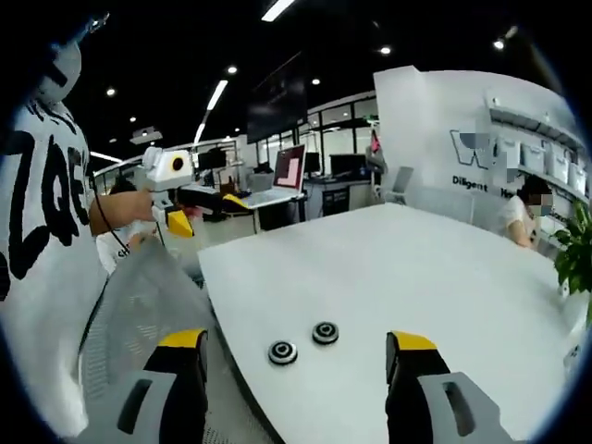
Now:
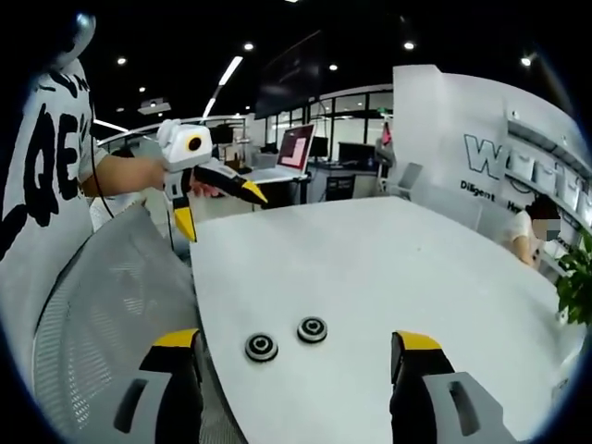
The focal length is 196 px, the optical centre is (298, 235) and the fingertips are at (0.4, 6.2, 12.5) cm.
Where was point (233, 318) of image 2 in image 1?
[253, 328]
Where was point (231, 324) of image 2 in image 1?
[252, 333]
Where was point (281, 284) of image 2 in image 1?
[292, 296]
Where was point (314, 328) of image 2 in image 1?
[326, 331]
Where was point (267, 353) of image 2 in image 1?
[288, 356]
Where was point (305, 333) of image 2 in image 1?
[320, 336]
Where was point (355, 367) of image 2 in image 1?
[367, 361]
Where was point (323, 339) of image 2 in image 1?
[335, 339]
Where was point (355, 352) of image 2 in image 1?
[366, 348]
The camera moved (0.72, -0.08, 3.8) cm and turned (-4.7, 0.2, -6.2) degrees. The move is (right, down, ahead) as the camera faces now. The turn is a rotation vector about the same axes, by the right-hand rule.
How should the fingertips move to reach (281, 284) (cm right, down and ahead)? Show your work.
Same point in image 1: (292, 296)
Lens distortion: small
Without the rotation = (292, 296) rotated by (4.7, -0.2, 6.2) degrees = (286, 278)
Shift in y = 278 - 284 = -6 px, too small to triangulate
Depth by eye ≈ 35.9 cm
Right of the camera = (x - centre x) · depth / focal length = (281 - 298) · 35.9 / 196 = -3.1 cm
Down from the camera = (y - centre y) · depth / focal length = (284 - 235) · 35.9 / 196 = 9.0 cm
Offset = (right, down, depth) - fingertips = (-3.1, 9.0, 35.9) - (0.4, 6.2, 12.5) = (-3.5, 2.8, 23.4) cm
Between the fingers? no
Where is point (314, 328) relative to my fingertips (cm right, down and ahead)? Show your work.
Same point in image 1: (326, 331)
Lens distortion: too large to triangulate
Depth by eye ≈ 25.0 cm
Right of the camera ≈ 2.2 cm
Down from the camera ≈ 12.9 cm
Offset = (right, down, depth) - fingertips = (2.2, 12.9, 25.0) - (0.4, 6.2, 12.5) = (1.8, 6.7, 12.5) cm
Between the fingers? no
